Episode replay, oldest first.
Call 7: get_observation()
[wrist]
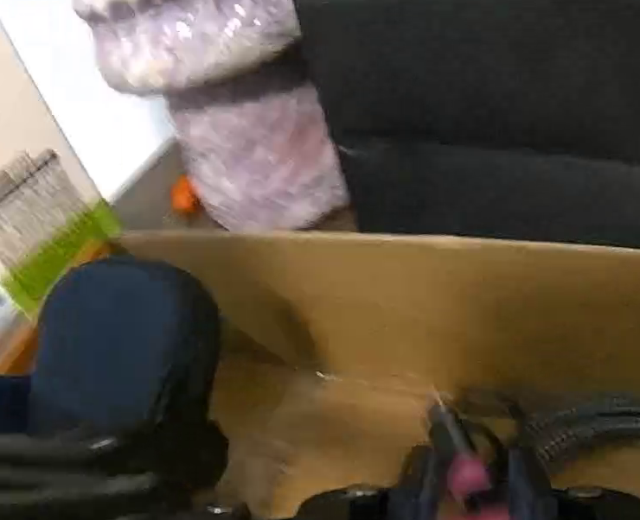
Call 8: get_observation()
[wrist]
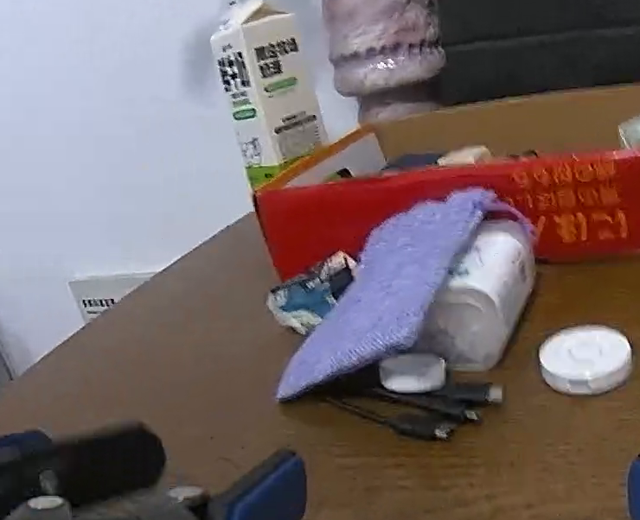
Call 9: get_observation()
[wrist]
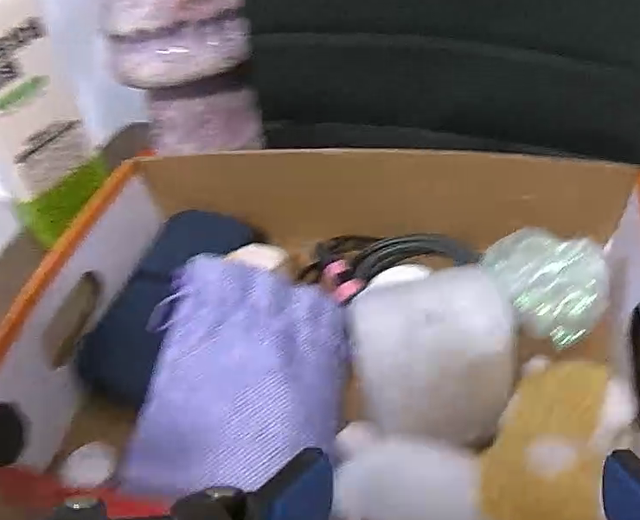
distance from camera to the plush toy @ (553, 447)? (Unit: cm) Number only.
21.8
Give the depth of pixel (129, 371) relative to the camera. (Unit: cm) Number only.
32.0
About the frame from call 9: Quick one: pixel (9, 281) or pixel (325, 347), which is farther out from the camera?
pixel (9, 281)
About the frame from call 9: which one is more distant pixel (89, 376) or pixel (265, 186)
pixel (265, 186)
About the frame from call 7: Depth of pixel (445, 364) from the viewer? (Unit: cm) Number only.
19.9
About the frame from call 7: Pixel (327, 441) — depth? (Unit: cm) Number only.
21.1
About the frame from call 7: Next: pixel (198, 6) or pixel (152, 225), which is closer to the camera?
pixel (198, 6)
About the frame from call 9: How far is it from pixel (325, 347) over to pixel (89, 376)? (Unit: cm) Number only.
13.4
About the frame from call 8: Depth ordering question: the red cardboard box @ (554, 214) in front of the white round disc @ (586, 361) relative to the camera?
No.
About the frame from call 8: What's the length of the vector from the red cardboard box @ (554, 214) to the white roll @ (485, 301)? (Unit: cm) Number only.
10.8
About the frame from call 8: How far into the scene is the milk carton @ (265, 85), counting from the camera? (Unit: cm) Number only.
62.2
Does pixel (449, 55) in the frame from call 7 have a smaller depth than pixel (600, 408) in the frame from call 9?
Yes.
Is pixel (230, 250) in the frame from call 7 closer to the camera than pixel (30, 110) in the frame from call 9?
Yes.
